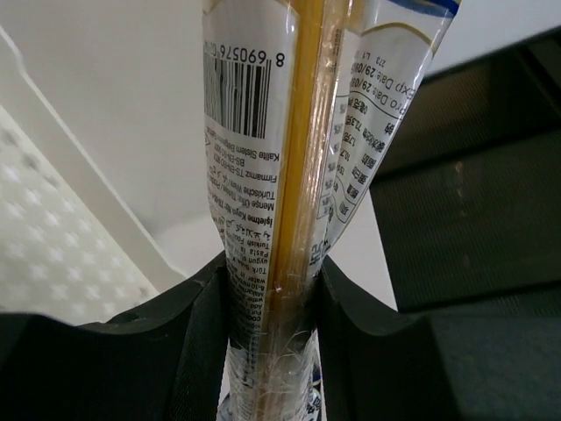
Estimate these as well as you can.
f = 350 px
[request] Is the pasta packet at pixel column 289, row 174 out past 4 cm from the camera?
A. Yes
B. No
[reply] A. Yes
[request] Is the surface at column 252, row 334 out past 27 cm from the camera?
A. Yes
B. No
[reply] B. No
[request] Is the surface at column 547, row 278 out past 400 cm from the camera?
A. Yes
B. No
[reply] B. No
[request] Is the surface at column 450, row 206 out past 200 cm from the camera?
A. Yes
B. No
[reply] A. Yes
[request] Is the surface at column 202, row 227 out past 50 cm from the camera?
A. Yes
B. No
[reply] A. Yes
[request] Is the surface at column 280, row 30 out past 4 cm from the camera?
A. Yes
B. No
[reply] A. Yes
